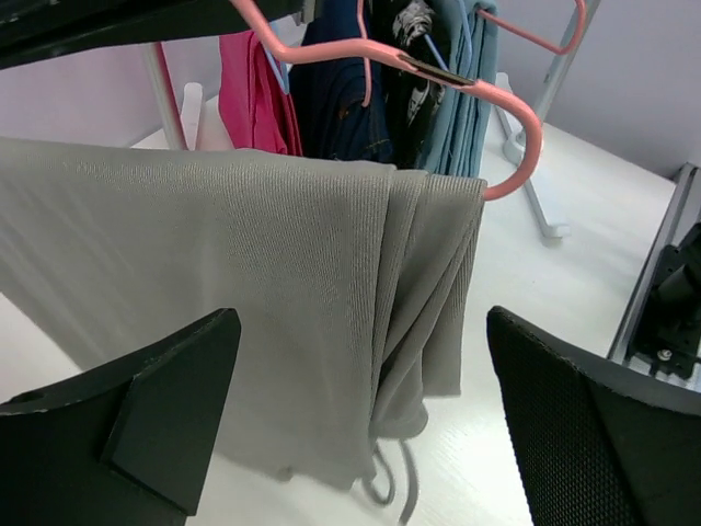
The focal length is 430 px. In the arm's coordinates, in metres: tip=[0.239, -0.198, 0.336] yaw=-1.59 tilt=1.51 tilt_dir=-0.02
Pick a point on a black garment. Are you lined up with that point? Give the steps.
Black garment: at (402, 22)
Where the gripper would land, going straight down: (349, 481)
Gap right in the image ≈ 0.042 m
Gap up in the image ≈ 0.355 m
Image right, in the arm's axes = (cos(yaw), sin(yaw)) = (cos(-1.59), sin(-1.59)) = (-0.019, -1.000)
Image up, in the arm's axes = (-sin(yaw), cos(yaw)) = (1.000, -0.019)
Move = gap right * image right + gap up * image up = 0.042 * (-0.019, -1.000) + 0.355 * (1.000, -0.019) = (0.354, -0.049) m
Goal = tip + move = (0.239, -0.198) + (0.354, -0.049) = (0.593, -0.247) m
Distance to move = sqrt(0.354^2 + (-0.049)^2) = 0.357 m
Lined up (within 0.02 m)? 0.357 >= 0.02, so no
